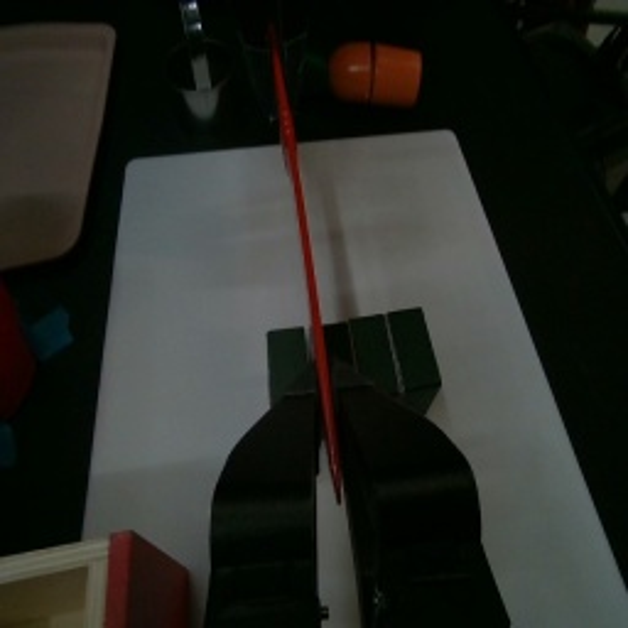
depth at pixel (474, 28) ... 0.393 m
viewer distance to pixel (268, 145) ... 0.316 m
pixel (575, 170) distance from lens ... 0.312 m
Euclidean distance pixel (123, 163) to pixel (170, 288) ... 0.108 m
pixel (123, 163) camera distance ... 0.305 m
camera-to-pixel (234, 175) distance ... 0.302 m
